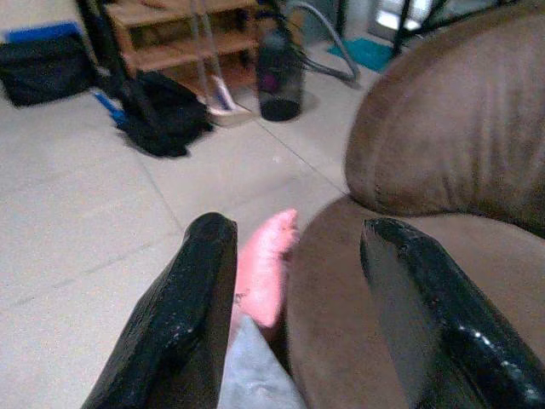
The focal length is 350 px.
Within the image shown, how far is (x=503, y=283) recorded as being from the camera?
0.52 meters

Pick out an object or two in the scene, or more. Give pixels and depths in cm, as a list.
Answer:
- pink pillow (263, 271): 62.6 cm

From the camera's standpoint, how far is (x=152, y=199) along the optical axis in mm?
1216

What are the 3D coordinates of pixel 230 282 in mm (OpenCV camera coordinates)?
(-12, 20, 89)

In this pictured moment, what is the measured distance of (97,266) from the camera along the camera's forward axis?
1.03 m

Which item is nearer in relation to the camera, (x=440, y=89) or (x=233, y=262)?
(x=233, y=262)

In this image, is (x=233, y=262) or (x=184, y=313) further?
(x=233, y=262)

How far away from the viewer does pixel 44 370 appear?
836 millimetres

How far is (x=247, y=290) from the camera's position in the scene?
60.9cm

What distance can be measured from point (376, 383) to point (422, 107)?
1.327 feet

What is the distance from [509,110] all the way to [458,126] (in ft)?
0.26

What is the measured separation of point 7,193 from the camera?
1.27 m

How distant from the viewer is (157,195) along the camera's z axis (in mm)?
1233

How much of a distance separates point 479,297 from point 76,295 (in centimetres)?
111.0

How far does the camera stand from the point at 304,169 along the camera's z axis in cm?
130.6

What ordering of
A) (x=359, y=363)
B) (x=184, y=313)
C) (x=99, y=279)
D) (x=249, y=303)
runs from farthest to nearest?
(x=99, y=279)
(x=249, y=303)
(x=359, y=363)
(x=184, y=313)

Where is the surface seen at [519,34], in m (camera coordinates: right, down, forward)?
(0.368, -0.257, 0.516)

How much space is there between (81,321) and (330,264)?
2.406 feet
